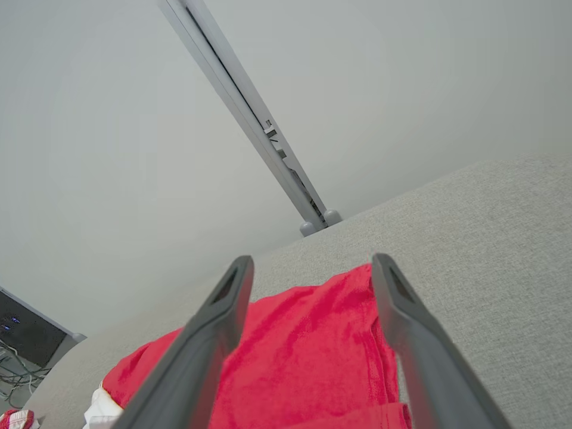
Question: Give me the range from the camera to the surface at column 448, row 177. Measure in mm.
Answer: 420 mm.

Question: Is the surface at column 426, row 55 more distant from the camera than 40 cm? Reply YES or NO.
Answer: YES

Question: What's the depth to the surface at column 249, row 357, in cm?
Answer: 31.0 cm, roughly.

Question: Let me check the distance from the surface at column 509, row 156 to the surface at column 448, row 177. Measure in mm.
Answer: They're about 79 mm apart.

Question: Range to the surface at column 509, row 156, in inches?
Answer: It's about 14.9 in away.

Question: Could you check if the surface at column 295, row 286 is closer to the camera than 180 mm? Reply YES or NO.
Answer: NO

